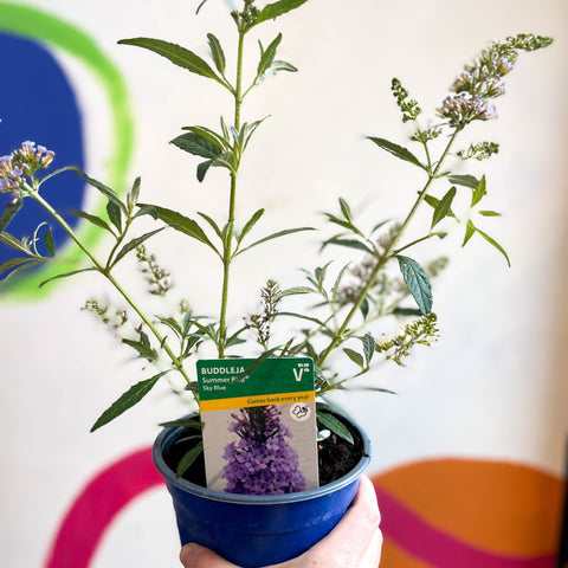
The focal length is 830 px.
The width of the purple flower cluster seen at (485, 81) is 3cm.
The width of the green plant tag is 7cm.
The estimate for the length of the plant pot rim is 13cm.
